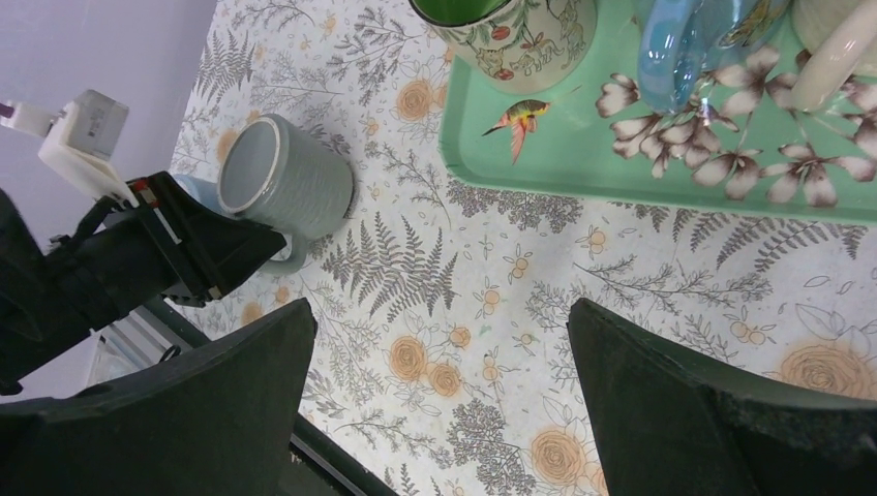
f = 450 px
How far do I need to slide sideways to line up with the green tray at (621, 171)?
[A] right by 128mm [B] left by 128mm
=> A
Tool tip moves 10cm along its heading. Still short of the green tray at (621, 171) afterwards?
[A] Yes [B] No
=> A
